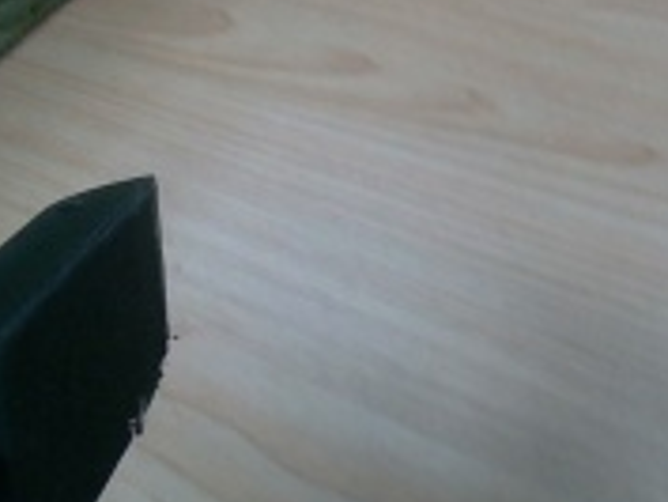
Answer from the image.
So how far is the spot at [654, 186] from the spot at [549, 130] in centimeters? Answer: 3.2
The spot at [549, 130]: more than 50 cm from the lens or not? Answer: no
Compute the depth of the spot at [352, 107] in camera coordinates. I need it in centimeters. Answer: 23.0
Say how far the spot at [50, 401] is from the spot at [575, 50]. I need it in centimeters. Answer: 19.6
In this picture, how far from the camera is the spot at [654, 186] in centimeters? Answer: 20.5
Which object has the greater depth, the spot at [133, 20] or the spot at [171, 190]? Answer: spot at [133, 20]
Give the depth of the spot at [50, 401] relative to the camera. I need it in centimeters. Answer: 7.4
